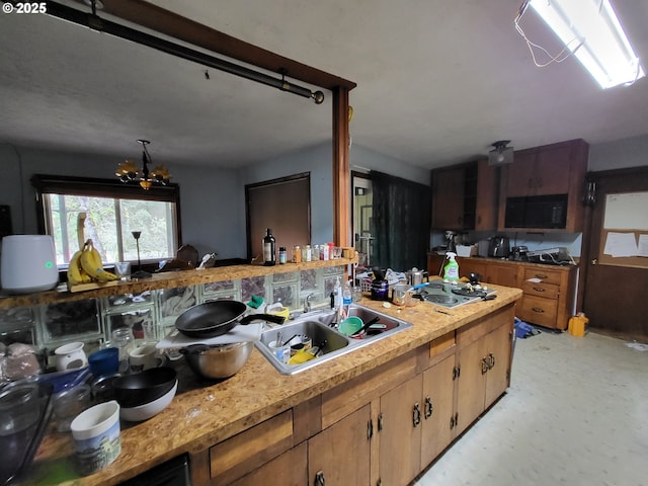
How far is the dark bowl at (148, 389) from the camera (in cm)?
75.6
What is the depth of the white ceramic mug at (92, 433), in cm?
55.9
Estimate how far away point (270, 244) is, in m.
1.354
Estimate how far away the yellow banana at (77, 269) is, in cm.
90.4
